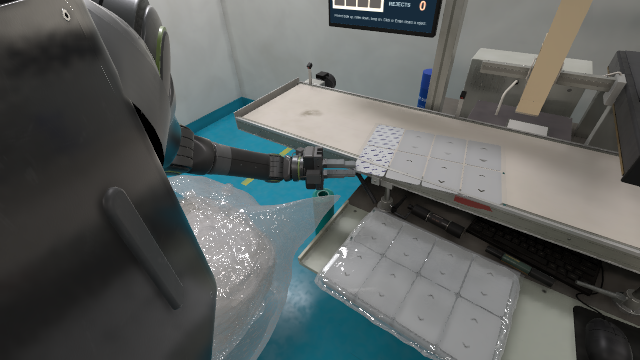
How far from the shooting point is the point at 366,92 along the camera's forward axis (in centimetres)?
208.7

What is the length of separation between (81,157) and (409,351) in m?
1.346

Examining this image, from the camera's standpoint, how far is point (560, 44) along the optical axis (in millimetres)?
741

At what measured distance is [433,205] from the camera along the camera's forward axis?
86.9 centimetres

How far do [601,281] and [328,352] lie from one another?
0.915 metres

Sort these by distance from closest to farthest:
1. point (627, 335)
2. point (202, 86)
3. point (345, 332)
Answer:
point (627, 335), point (345, 332), point (202, 86)

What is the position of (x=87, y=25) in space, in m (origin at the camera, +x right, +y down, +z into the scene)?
(-0.091, -0.060, 0.116)

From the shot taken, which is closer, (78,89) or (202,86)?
(78,89)

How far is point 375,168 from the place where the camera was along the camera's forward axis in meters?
0.769

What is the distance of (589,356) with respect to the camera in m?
0.545

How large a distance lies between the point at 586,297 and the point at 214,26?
8.951 feet

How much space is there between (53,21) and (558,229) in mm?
777

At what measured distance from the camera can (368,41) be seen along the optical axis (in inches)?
73.84

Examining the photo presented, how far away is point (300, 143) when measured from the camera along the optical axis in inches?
35.59

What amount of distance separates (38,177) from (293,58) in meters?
2.397

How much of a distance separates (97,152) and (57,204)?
2.9cm

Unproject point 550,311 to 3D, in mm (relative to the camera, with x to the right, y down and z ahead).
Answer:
(480, 274, 617)

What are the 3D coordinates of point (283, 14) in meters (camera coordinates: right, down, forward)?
(-0.261, -1.183, 2.117)

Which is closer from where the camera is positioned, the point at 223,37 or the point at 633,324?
the point at 633,324

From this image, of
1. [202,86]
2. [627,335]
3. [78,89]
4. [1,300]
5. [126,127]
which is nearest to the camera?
[1,300]

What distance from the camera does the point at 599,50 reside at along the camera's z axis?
1309 mm

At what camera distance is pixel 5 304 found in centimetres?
6.6

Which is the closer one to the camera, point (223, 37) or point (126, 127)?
point (126, 127)
